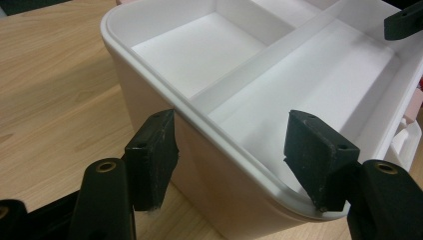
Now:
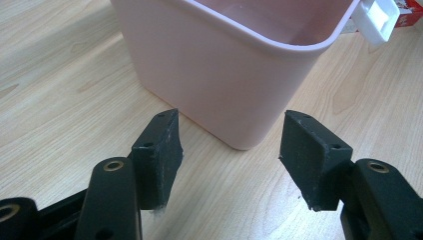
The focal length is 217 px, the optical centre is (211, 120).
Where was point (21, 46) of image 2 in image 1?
[25, 89]
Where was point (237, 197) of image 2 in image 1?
out of view
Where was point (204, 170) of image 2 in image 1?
out of view
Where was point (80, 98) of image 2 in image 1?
[76, 158]
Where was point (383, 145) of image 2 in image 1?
out of view
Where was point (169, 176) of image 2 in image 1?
on the gripper
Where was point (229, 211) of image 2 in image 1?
out of view
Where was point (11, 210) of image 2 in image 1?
on the gripper
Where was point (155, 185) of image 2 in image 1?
on the gripper
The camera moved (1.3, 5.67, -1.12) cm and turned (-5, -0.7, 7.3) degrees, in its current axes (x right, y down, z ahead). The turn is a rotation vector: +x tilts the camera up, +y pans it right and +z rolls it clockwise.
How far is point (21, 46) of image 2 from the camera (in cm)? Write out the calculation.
Match in image 1: (25, 89)
Lens distortion: small
Corrected for the turn = (25, 89) rotated by (5, 0.7, -7.3) degrees = (24, 94)
Disparity in y = 94 - 46 = 48 px
Pixels from centre = 94 - 120 = -26 px
Depth = (focal length · move down - pixels from centre · move ahead) / disparity = (217 · 5.67 - (-26) · (-1.12)) / 48 = (1230.39 - 29.12) / 48 = 1201.27 / 48 = 25.0 cm
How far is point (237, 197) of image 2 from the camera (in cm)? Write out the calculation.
Match in image 1: out of view, so can't triangulate
Depth ≈ 18.4 cm
